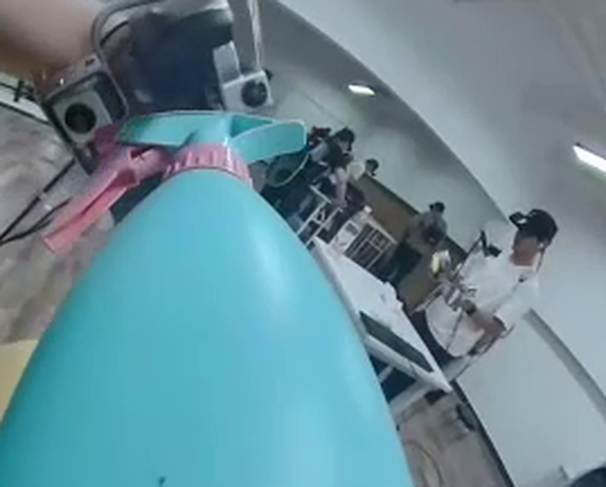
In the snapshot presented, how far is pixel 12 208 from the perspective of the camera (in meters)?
1.80

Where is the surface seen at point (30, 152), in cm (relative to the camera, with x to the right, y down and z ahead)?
(-242.5, -102.5, 259.7)

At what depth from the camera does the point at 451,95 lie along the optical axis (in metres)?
4.40

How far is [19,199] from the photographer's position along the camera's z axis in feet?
6.33

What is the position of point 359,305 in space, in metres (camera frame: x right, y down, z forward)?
(0.267, 0.278, 1.621)

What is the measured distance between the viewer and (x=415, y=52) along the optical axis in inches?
161.21

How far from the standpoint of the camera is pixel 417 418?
322.1 cm

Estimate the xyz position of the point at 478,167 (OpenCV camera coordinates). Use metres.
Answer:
(2.453, -1.105, 4.959)

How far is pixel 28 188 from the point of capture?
210.5 cm

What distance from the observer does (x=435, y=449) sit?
2956 millimetres

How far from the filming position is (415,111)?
4491mm

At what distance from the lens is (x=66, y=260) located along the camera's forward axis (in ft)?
5.75
